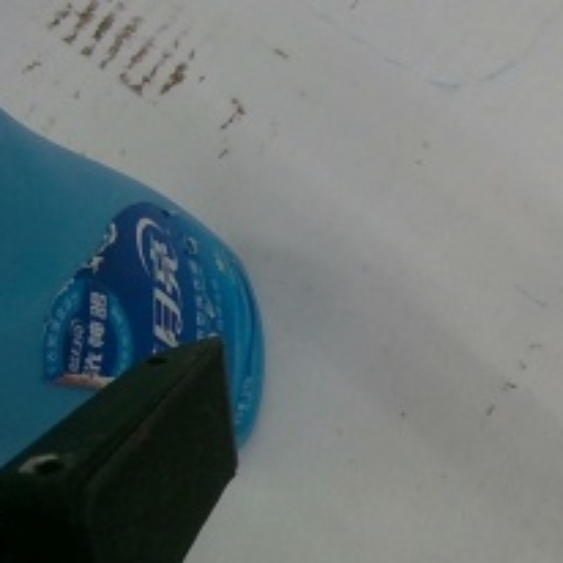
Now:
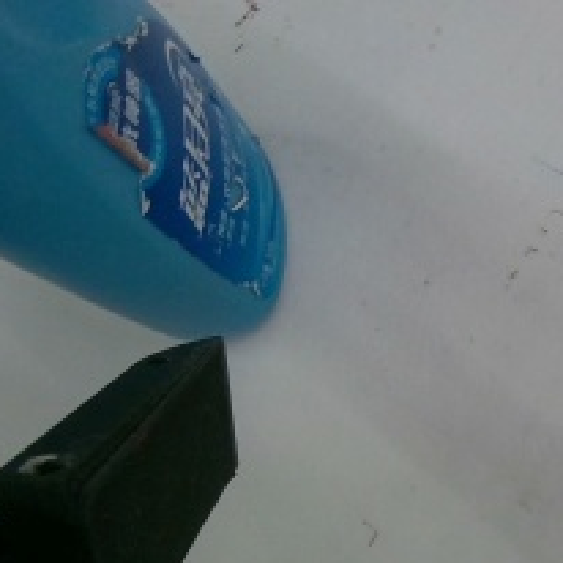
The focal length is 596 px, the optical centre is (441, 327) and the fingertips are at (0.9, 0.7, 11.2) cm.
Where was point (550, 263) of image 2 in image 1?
[528, 400]
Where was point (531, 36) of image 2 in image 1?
[518, 158]
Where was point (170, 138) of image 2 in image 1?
[138, 336]
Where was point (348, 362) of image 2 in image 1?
[324, 493]
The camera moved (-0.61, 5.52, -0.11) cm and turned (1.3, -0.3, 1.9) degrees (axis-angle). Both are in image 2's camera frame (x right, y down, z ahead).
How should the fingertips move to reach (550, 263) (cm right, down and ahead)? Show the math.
Match in image 1: (528, 400)
Lens distortion: small
Corrected for the turn = (528, 400) rotated by (-1.3, 0.3, -1.9) degrees = (534, 411)
Parallax in y = 411 - 263 = 148 px
Pixels from centre = 411 - 327 = 84 px
Depth = (focal length × move down - pixels from centre × move ahead) / parallax = (596 × 5.52 - 84 × (-0.11)) / 148 = (3289.92 - (-9.24)) / 148 = 3299.16 / 148 = 22.3 cm
Right of the camera = (x - centre x) × depth / focal length = (550 - 441) × 22.3 / 596 = 4.1 cm
Down from the camera = (y - centre y) × depth / focal length = (263 - 327) × 22.3 / 596 = -2.4 cm
From the fingertips = (right, down, depth) - fingertips = (4.1, -2.4, 22.3) - (0.9, 0.7, 11.2) = (3.2, -3.1, 11.1) cm
Between the fingers? no
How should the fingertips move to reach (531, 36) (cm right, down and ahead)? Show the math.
Match in image 1: (518, 158)
Lens distortion: small
Corrected for the turn = (518, 158) rotated by (-1.3, 0.3, -1.9) degrees = (515, 170)
Parallax in y = 170 - 36 = 134 px
Pixels from centre = 170 - 327 = -157 px
Depth = (focal length × move down - pixels from centre × move ahead) / parallax = (596 × 5.52 - (-157) × (-0.11)) / 134 = (3289.92 - 17.27) / 134 = 3272.65 / 134 = 24.4 cm
Right of the camera = (x - centre x) × depth / focal length = (531 - 441) × 24.4 / 596 = 3.7 cm
Down from the camera = (y - centre y) × depth / focal length = (36 - 327) × 24.4 / 596 = -11.9 cm
From the fingertips = (right, down, depth) - fingertips = (3.7, -11.9, 24.4) - (0.9, 0.7, 11.2) = (2.8, -12.6, 13.2) cm
Between the fingers? no
